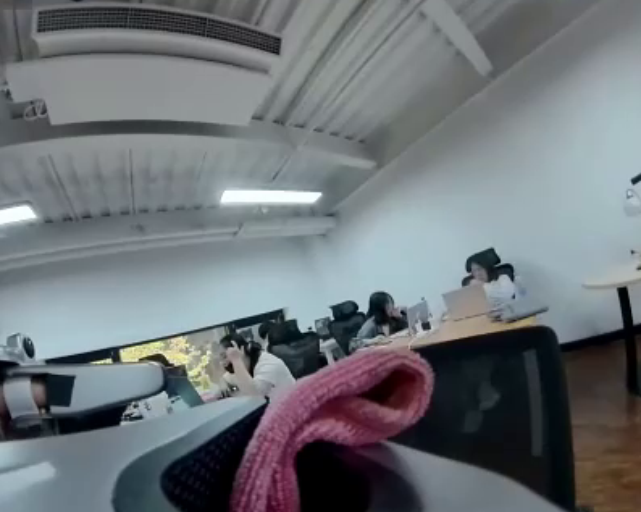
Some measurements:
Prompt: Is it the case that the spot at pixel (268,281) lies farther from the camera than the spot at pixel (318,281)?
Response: no

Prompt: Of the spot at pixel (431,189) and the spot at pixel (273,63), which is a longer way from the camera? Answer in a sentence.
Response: Comparing the spot at pixel (273,63) and the spot at pixel (431,189), the more distant object is the spot at pixel (431,189).

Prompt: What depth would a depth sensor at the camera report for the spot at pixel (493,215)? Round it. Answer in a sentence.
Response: The spot at pixel (493,215) has a depth from the camera of 2.2m.

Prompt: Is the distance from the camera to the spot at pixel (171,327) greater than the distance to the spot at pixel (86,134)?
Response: yes

